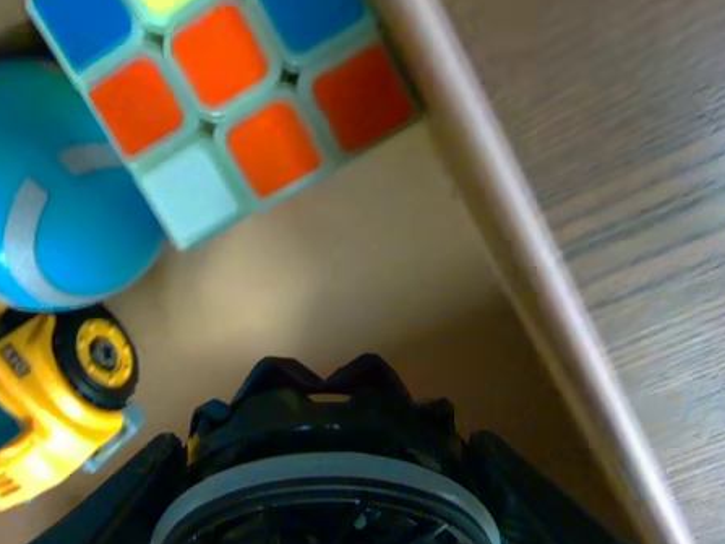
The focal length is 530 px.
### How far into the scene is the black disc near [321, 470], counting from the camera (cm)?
7.3 centimeters

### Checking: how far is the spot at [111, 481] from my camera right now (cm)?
7.1 centimeters

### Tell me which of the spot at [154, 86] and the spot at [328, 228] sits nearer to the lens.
the spot at [154, 86]

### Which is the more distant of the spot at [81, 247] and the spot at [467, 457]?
the spot at [81, 247]

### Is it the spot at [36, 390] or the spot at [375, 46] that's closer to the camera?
the spot at [375, 46]

